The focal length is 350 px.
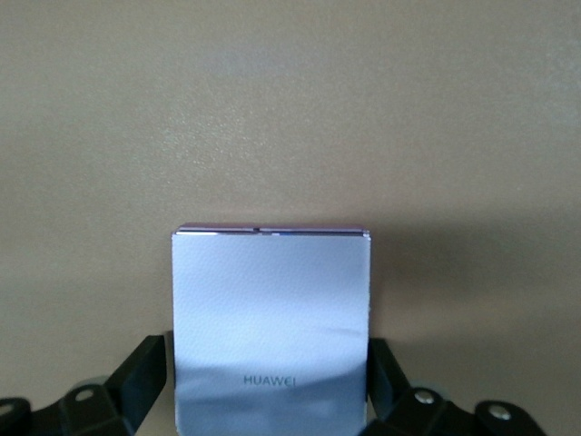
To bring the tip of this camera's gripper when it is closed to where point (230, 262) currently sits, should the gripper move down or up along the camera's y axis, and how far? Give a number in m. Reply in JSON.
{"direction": "up", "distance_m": 0.044}

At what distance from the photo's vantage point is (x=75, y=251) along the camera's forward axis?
15.4cm

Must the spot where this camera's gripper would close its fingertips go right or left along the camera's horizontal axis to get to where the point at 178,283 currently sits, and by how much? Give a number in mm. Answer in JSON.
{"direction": "left", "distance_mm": 32}

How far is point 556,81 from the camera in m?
0.134

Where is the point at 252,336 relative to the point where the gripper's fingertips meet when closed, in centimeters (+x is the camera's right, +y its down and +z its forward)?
(-0.4, -1.7, -3.5)

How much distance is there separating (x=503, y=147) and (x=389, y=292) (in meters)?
0.073

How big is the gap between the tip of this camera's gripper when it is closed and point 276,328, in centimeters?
4.1

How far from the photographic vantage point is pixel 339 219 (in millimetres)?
144

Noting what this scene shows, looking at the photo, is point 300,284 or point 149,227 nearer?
point 300,284

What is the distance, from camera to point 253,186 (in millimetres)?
146

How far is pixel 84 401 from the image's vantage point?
10.3cm

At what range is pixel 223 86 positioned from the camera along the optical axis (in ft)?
0.473

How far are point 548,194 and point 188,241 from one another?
141 millimetres

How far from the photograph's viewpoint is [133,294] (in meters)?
0.153

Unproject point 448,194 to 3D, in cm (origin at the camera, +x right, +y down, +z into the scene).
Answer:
(6.2, -1.0, 14.0)

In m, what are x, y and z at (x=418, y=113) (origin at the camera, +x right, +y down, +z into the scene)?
(0.050, -0.042, 0.139)

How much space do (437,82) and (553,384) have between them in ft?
0.429

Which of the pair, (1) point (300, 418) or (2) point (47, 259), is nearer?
(1) point (300, 418)

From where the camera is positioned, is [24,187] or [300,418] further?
[24,187]

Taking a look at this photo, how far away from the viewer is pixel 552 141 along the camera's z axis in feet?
0.445

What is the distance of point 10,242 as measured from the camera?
156 millimetres

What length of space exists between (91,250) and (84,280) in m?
0.014

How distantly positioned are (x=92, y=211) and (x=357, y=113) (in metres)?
0.120

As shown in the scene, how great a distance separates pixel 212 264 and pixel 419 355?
93mm

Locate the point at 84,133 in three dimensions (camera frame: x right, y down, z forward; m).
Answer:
(-0.090, -0.037, 0.150)
